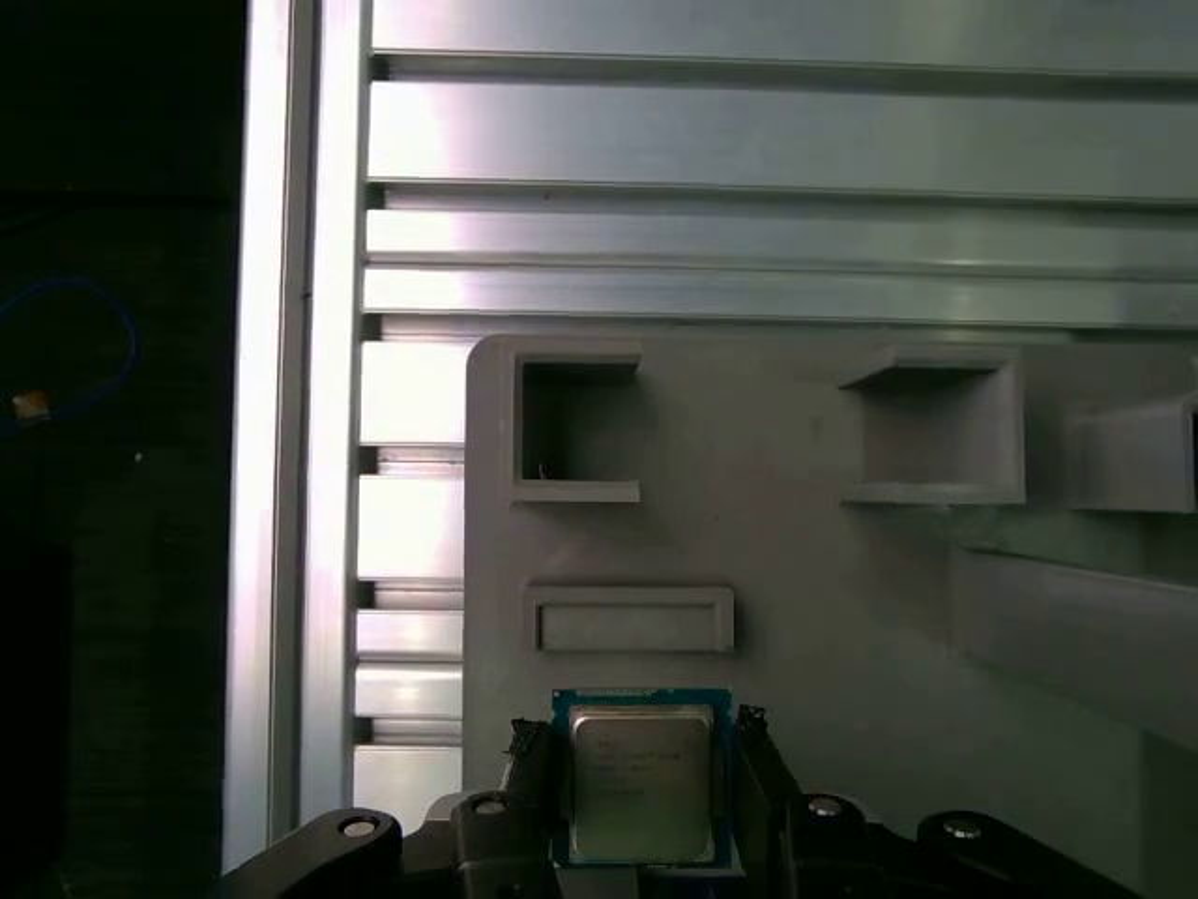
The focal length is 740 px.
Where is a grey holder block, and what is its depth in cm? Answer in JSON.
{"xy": [942, 407], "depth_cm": 20.5}
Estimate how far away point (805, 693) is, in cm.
21.3
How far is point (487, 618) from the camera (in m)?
0.211
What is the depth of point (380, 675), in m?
0.219
